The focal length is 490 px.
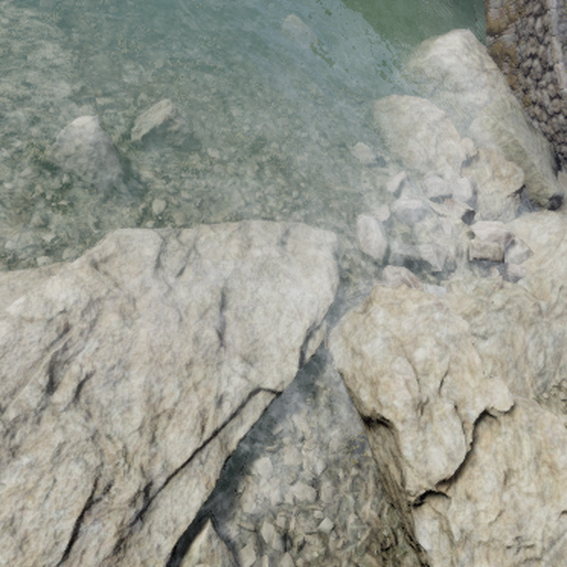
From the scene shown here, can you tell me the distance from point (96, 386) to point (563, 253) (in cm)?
969

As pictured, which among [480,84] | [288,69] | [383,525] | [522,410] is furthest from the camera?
[480,84]

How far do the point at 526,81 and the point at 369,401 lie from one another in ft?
36.3

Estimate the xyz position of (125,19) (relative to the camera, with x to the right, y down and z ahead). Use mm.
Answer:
(-3072, -5210, 9341)

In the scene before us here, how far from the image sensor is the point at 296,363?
7.00m

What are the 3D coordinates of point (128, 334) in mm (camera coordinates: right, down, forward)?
(-1781, 548, 6196)

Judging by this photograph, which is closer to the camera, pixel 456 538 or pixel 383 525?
pixel 456 538

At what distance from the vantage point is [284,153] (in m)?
9.39

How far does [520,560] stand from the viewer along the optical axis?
17.5 feet

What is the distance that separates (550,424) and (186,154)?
6859 mm

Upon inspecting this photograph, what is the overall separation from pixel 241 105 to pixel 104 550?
7.52 metres

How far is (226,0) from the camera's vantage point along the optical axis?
1077 cm

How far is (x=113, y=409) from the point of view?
578 centimetres

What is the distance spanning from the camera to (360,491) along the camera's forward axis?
682 cm

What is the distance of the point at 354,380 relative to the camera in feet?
22.3

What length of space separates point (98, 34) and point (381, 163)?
612cm

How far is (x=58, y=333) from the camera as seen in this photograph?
19.2 feet

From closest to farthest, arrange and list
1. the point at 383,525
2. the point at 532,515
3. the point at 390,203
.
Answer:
the point at 532,515
the point at 383,525
the point at 390,203

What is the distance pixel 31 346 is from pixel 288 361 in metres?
3.04

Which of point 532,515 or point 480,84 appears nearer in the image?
point 532,515

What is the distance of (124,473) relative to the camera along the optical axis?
554 cm

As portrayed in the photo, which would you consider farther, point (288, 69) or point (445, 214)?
point (288, 69)

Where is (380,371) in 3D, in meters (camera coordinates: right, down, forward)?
(1.28, 1.09, 6.41)
